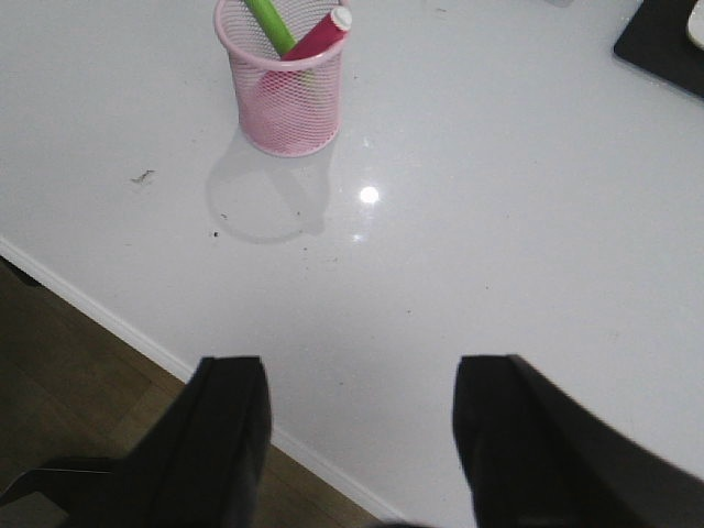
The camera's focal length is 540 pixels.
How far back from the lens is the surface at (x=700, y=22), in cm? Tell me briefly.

The camera is separated from the surface at (x=700, y=22) by 49.5 cm.

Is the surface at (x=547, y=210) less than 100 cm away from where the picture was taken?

Yes.

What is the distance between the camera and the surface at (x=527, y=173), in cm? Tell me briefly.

From where the picture was taken, the surface at (x=527, y=173) is about 43.3 cm away.

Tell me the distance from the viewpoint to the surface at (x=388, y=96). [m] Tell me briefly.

The z-distance from the camera to the surface at (x=388, y=96) is 0.460 m.

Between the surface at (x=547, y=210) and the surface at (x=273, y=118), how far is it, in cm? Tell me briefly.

Going straight from the surface at (x=273, y=118) to the surface at (x=547, y=210) covers 21.8 cm.

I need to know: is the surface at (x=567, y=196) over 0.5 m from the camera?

No.

